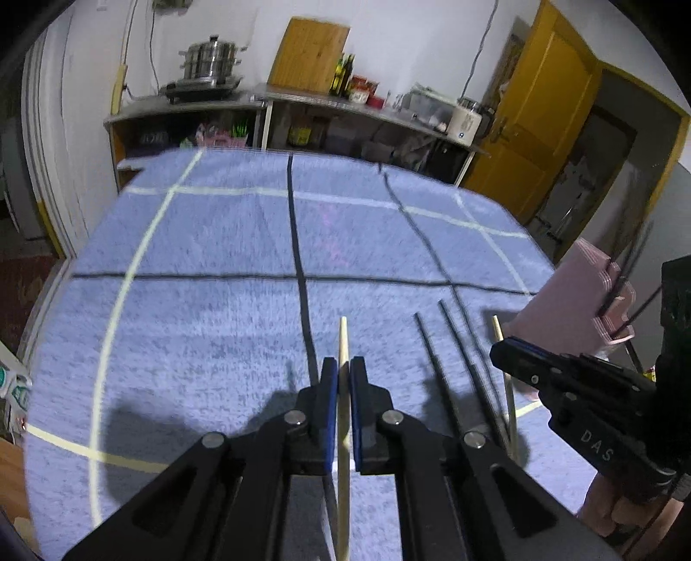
<question>Could you estimate how far point (x=278, y=257) is from the camera? A rough figure will do. Spell it out.</question>
<answer>Twenty-five centimetres.</answer>
<question>Which is nearer to us in this shot, point (x=141, y=352) or point (x=239, y=286)?</question>
<answer>Point (x=141, y=352).</answer>
<question>Which of point (x=474, y=290) and point (x=266, y=337) is at the greater distance from the camera?</question>
<answer>Point (x=474, y=290).</answer>
<question>Now determine: point (x=515, y=177) or point (x=311, y=471), which is farther from the camera?</question>
<answer>Point (x=515, y=177).</answer>
